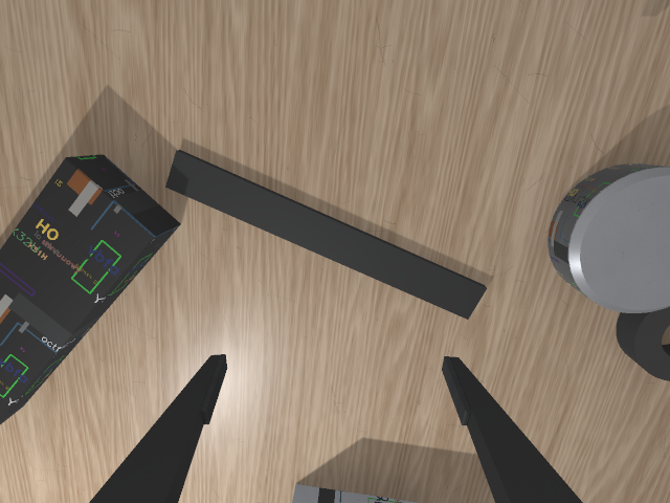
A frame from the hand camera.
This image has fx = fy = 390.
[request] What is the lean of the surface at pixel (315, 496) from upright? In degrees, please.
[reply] 0
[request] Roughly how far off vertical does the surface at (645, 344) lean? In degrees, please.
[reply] 90
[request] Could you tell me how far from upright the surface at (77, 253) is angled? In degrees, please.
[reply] 90
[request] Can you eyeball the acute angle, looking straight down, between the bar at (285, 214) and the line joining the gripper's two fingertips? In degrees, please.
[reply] 22
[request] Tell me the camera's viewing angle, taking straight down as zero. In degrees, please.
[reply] 17
